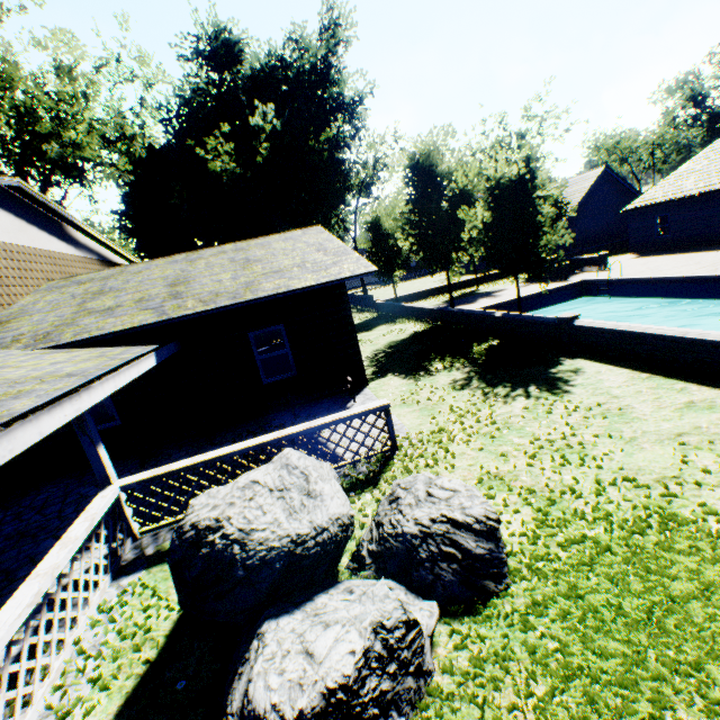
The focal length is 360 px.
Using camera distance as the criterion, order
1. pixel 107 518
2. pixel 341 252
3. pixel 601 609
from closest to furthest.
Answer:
pixel 601 609
pixel 107 518
pixel 341 252

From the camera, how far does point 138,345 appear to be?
8.05 meters

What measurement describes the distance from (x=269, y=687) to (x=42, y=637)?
10.2ft

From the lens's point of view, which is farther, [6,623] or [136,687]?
[136,687]

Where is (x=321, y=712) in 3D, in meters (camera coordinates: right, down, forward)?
(-0.29, 2.61, 2.66)

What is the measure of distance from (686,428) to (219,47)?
2215 inches

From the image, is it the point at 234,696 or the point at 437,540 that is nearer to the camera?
the point at 234,696

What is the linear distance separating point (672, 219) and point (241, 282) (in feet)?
100

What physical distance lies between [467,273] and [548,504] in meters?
45.2

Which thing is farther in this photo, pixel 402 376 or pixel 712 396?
pixel 402 376

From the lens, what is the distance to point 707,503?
434 cm

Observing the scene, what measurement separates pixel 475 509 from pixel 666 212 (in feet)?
105

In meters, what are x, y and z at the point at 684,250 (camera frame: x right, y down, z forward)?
(21.91, -7.40, 24.30)

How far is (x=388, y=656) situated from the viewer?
10.1ft

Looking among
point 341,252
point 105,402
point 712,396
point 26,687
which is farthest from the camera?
point 105,402

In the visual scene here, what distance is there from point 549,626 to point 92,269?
70.1 feet

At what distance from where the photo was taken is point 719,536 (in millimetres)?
3867

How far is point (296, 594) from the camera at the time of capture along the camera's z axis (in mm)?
3850

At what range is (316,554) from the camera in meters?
3.80

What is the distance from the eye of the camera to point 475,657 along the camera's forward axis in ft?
10.7

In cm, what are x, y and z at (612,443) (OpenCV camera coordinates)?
(411, 136, 586)

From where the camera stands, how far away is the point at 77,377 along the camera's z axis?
5113mm

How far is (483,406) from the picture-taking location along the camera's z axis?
8.23 m
